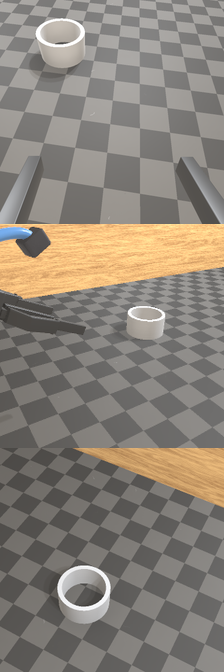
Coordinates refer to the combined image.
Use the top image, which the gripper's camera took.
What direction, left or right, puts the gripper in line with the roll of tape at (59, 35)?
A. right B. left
B
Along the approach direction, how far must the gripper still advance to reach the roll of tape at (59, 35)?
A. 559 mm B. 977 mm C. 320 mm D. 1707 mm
C
